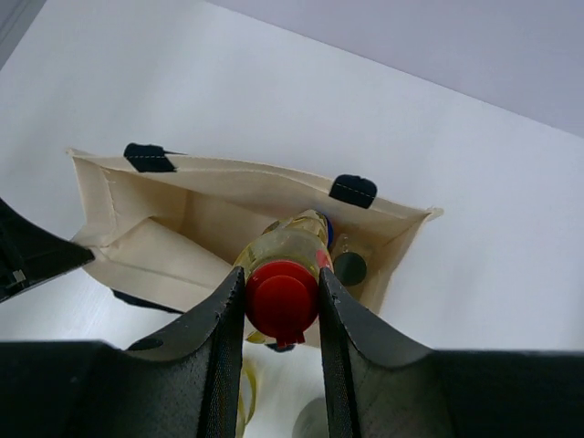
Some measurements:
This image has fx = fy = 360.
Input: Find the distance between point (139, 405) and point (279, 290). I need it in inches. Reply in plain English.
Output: They're about 3.3 in apart.
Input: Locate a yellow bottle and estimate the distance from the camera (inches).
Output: (283, 297), 5.0 in
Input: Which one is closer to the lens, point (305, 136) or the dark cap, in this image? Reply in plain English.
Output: the dark cap
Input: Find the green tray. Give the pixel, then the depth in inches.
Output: I don't see a green tray.
